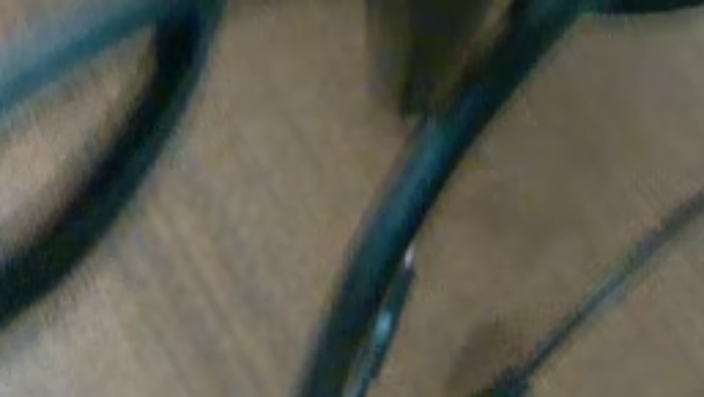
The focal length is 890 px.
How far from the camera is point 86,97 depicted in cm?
37.3

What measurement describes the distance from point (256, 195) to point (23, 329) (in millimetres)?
92

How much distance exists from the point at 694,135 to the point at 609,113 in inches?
1.53

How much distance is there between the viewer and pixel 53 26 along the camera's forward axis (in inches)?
15.37

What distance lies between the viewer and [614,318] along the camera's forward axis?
33.2 cm

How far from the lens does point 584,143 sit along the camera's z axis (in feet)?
1.22

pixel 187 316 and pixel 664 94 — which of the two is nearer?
pixel 187 316

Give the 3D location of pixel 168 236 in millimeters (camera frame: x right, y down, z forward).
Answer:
(-66, 13, 344)

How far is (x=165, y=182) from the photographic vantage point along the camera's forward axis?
0.36 meters

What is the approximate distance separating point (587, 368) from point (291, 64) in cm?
17.5

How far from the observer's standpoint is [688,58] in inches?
15.51

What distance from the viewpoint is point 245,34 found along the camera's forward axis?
1.286 ft

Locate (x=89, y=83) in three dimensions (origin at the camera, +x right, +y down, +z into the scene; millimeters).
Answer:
(-104, -47, 377)

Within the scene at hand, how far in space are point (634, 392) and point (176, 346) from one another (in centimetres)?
16.3

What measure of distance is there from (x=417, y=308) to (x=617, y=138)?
118 mm

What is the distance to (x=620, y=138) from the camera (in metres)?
0.37

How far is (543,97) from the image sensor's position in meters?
0.38

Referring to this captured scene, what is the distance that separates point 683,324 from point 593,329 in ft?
0.12

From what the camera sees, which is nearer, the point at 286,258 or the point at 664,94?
the point at 286,258

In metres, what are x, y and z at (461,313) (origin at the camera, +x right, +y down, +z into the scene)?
(0.042, 0.042, 0.331)
